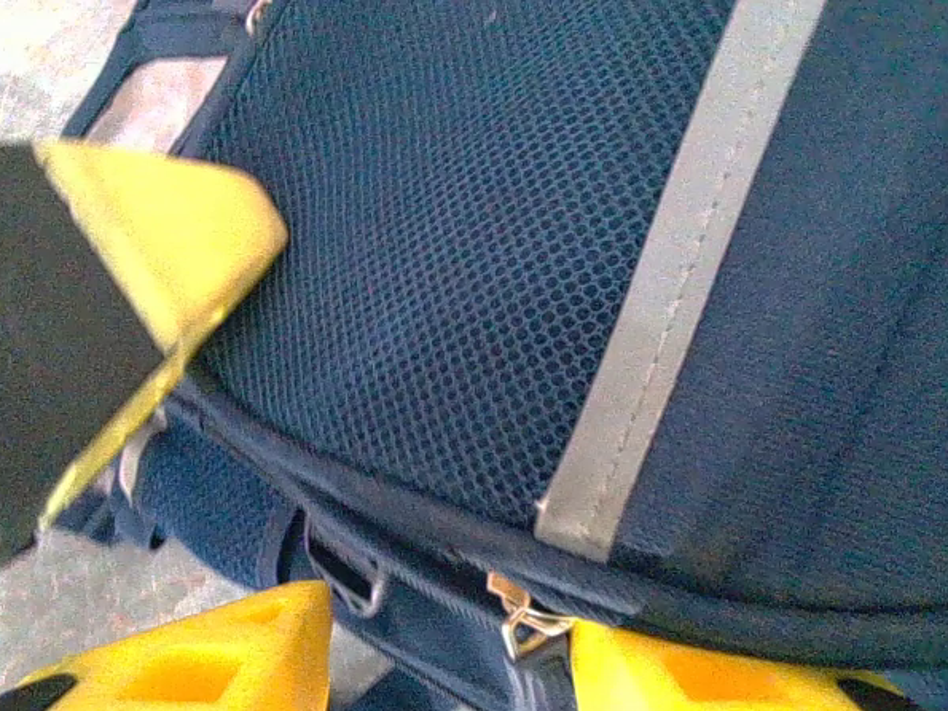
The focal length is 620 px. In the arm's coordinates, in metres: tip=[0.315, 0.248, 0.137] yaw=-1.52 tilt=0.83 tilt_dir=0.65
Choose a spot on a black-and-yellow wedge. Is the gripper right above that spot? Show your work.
Black-and-yellow wedge: pixel (126, 271)
Spot straight below the gripper: (453, 611)
Gap right in the image: about -0.036 m
Gap up in the image: about 0.050 m
Image right, in the arm's axes = (cos(yaw), sin(yaw)) = (cos(-1.52), sin(-1.52)) = (0.051, -0.999)
Image up, in the arm's axes = (-sin(yaw), cos(yaw)) = (0.999, 0.051)
Move = gap right * image right + gap up * image up = -0.036 * (0.051, -0.999) + 0.050 * (0.999, 0.051) = (0.048, 0.039) m
New position = tip + move = (0.315, 0.248) + (0.048, 0.039) = (0.363, 0.287) m
Distance to move = sqrt(0.048^2 + 0.039^2) = 0.062 m
Lined up (within 0.02 m)? 0.062 >= 0.02, so no
